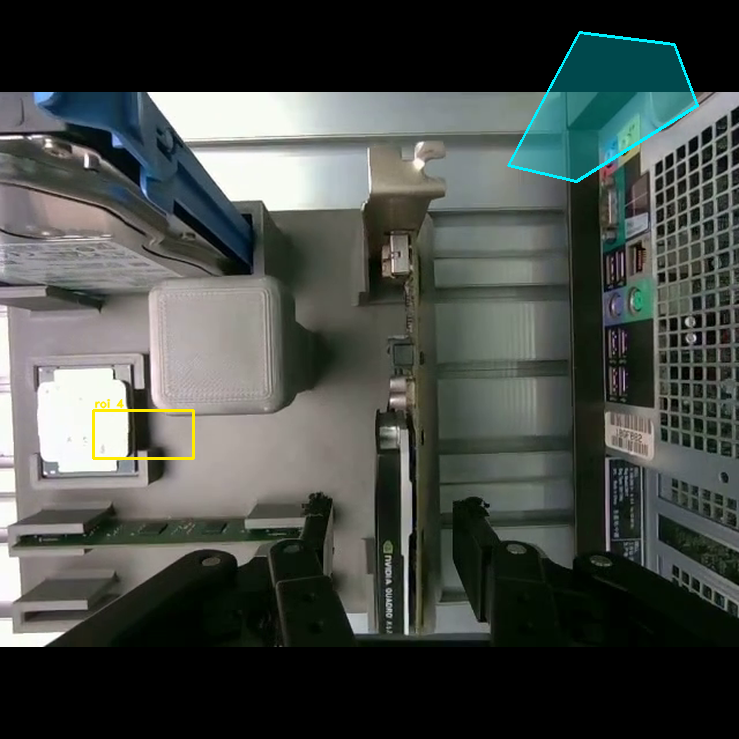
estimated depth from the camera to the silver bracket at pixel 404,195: 115 mm.
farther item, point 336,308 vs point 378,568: Point 336,308.
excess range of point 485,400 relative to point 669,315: 65 mm.
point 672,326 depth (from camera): 174 mm.
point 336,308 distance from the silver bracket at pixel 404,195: 123 mm.
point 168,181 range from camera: 112 mm.
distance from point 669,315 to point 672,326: 4 mm.
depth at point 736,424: 145 mm.
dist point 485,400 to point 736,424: 111 mm.
